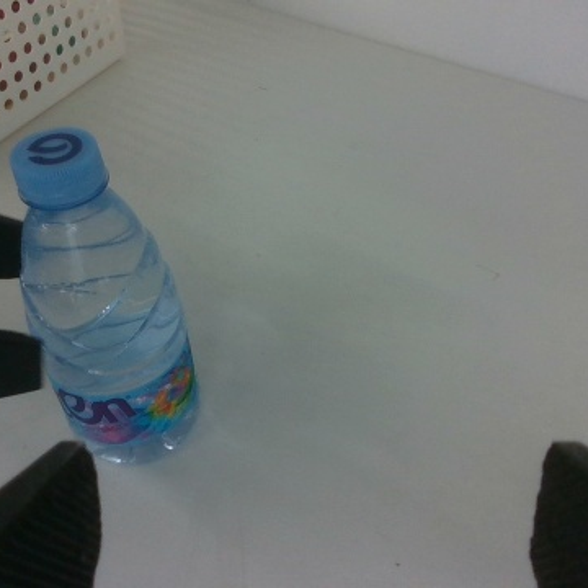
For alignment with the bottle, is a left correction of the hand required? Write 1 for yes and 0 for no.
Answer:
1
Forward gap along the tool axis between gripper tips and the bottle? Round it.
Answer:
17cm.
